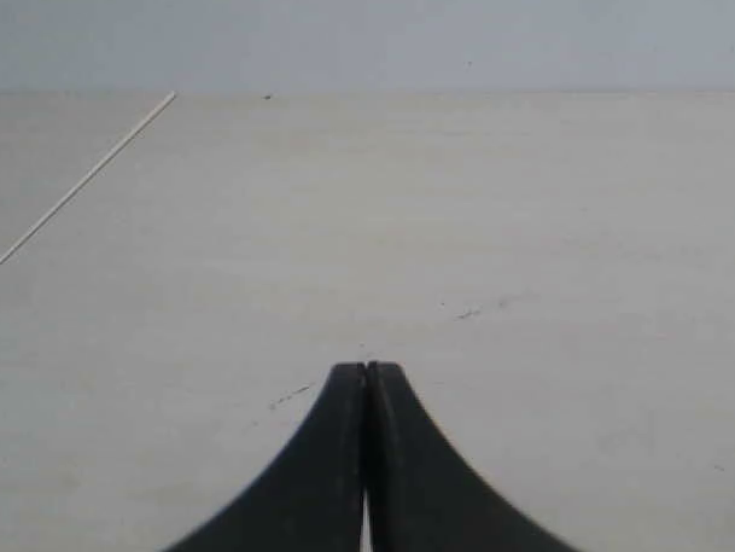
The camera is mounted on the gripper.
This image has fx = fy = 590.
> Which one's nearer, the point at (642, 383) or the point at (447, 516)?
The point at (447, 516).
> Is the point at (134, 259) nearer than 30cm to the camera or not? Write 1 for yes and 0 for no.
0
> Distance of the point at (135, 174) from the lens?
About 54.5cm.
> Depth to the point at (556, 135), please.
About 54.7cm.
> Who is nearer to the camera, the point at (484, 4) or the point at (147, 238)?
The point at (147, 238).
